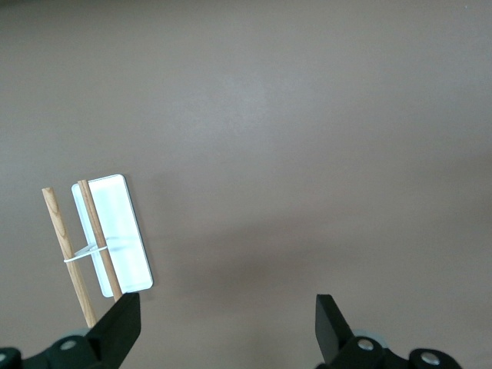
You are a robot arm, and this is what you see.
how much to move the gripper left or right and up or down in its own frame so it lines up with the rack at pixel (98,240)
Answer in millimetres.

Left: 237 millimetres / down: 52 millimetres

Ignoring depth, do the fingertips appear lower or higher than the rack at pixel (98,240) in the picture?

Lower

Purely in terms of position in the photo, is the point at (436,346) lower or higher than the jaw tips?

Lower

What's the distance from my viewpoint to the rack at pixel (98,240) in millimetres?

Around 488 millimetres

